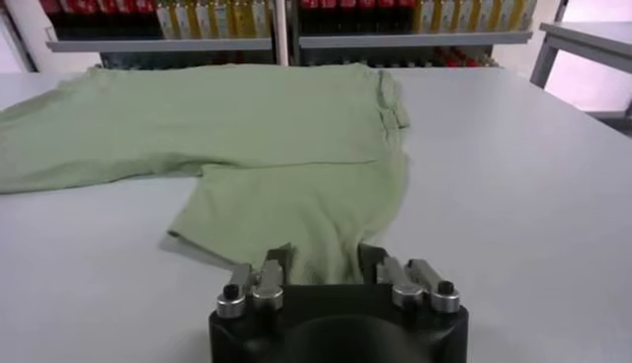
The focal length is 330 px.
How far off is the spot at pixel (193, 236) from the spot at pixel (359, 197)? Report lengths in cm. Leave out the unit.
13.7
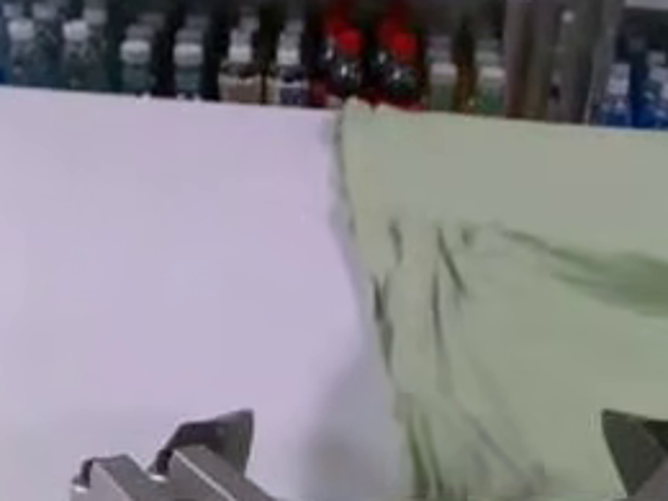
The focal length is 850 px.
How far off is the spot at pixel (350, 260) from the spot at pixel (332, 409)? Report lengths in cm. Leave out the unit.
8.6
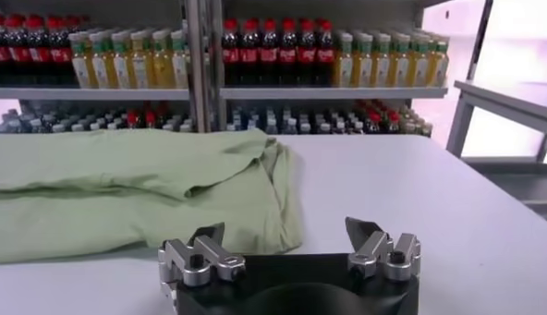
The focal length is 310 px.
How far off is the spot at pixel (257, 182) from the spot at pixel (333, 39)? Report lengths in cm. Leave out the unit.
101.5
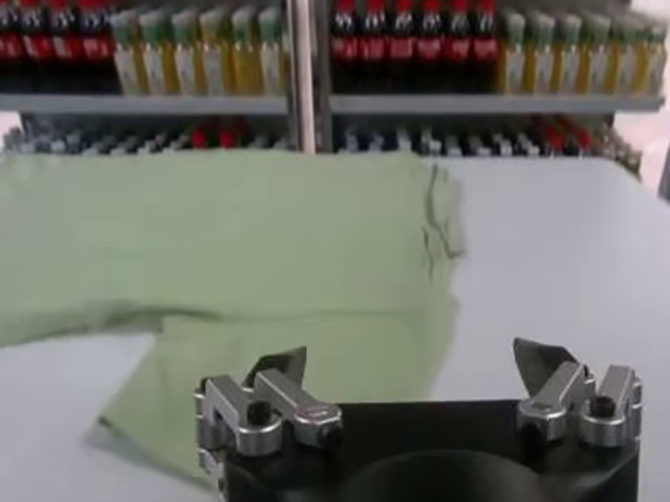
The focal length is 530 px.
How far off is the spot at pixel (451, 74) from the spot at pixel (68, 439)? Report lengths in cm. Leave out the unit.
125.2
